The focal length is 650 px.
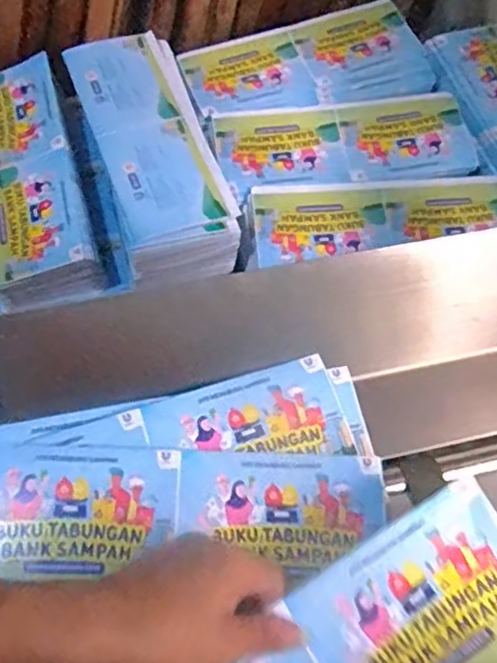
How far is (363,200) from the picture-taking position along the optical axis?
75.9cm

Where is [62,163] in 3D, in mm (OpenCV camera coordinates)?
(-212, -191, 730)

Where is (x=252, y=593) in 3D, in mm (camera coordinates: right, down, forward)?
(2, 155, 395)

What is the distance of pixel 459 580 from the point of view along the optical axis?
1.423ft

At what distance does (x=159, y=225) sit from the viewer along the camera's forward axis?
669mm

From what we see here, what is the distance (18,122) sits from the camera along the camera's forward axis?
2.499ft

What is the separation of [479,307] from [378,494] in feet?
0.61

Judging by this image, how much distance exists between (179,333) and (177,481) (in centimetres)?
12.1

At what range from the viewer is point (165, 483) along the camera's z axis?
0.49 m

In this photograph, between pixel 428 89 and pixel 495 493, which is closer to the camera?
pixel 495 493

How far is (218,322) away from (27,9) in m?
0.63

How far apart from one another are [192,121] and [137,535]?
0.48 meters

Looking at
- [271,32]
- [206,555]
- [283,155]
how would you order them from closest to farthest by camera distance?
1. [206,555]
2. [283,155]
3. [271,32]

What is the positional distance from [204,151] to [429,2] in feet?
1.79

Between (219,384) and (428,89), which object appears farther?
(428,89)

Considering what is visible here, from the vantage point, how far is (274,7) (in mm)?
1014

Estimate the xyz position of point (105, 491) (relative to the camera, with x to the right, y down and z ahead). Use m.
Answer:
(-0.105, 0.116, 0.481)

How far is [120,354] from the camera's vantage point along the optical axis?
532 mm

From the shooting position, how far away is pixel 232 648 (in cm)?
37.8

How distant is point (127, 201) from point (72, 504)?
338mm

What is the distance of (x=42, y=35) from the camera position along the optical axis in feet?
3.05

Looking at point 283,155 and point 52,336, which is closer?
point 52,336

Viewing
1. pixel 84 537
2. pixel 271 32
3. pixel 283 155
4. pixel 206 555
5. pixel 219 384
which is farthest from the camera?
pixel 271 32
